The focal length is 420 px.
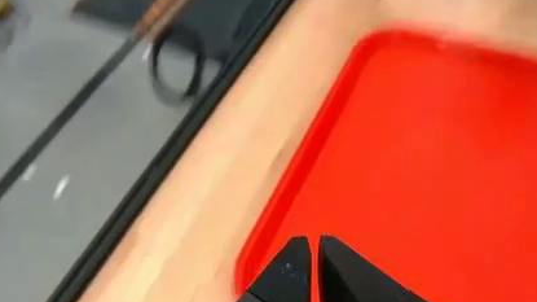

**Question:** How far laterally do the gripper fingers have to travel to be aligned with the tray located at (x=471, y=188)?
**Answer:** 20.1 centimeters to the right

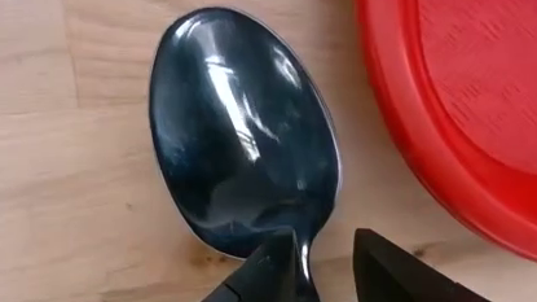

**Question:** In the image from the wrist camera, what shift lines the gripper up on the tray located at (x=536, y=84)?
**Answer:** 5.6 centimeters to the right, 4.1 centimeters up

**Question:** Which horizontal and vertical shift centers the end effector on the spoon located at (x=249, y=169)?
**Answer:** 1.8 centimeters to the left, 2.4 centimeters up

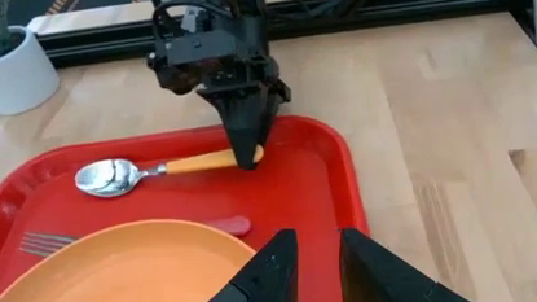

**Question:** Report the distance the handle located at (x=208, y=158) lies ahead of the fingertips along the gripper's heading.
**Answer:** 30.2 centimeters

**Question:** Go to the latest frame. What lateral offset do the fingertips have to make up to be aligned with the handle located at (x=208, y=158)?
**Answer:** 8.2 centimeters to the left

